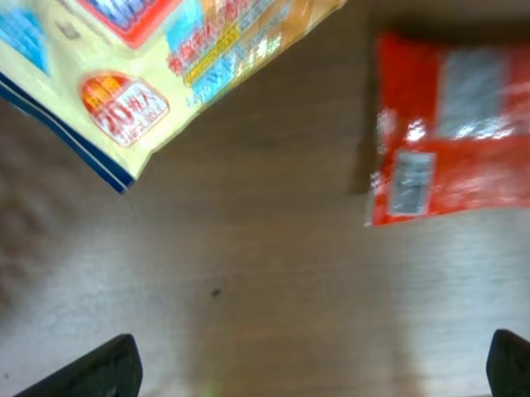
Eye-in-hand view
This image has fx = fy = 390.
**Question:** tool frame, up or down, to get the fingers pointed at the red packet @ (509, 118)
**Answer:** up

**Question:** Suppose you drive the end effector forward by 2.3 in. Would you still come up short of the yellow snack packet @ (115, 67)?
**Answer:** yes

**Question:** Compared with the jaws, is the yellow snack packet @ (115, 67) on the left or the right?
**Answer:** left

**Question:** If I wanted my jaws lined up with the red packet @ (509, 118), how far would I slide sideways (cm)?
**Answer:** right by 10.3 cm

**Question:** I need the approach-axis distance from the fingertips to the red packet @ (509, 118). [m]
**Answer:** 0.138 m

